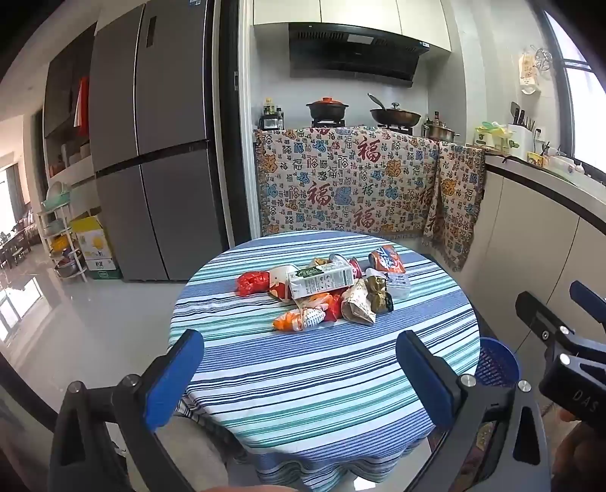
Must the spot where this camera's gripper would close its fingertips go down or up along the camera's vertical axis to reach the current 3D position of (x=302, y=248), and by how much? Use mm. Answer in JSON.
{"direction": "up", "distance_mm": 67}

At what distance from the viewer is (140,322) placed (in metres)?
1.032

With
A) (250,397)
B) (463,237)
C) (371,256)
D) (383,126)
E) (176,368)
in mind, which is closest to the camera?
(176,368)

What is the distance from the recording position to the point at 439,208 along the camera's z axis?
106.7cm

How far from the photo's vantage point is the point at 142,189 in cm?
101.0

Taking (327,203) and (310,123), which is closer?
(327,203)

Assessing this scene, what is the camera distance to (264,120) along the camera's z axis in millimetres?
1000

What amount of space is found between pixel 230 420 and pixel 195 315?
0.794 feet

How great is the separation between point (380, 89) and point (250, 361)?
5.925 feet

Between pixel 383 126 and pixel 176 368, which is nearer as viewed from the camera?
pixel 176 368

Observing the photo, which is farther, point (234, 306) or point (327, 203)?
point (327, 203)

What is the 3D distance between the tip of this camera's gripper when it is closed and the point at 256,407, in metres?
0.228

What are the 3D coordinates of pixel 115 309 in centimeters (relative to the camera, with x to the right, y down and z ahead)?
(-114.8, 31.1, 108.6)

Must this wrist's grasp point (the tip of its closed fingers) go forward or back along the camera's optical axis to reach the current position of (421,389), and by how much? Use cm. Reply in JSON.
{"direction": "back", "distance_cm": 5.4}

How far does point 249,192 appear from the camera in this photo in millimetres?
1061

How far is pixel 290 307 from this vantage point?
18.10 inches

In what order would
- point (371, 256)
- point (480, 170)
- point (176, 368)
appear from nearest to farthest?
point (176, 368) < point (371, 256) < point (480, 170)

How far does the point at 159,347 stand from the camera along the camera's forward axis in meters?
0.909

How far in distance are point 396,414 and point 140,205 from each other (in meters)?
1.408

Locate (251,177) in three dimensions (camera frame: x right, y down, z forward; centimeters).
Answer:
(-23.0, -39.2, 103.5)

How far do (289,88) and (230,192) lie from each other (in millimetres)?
933

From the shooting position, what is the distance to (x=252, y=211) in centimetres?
110.9

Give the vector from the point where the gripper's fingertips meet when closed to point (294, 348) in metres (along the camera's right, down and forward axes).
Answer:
(-0.008, 0.114, 0.239)

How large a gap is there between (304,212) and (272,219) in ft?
0.537

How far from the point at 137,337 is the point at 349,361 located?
1.125 m

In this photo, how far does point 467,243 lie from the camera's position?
909 millimetres

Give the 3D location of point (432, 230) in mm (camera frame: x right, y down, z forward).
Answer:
(733, -162, 1126)
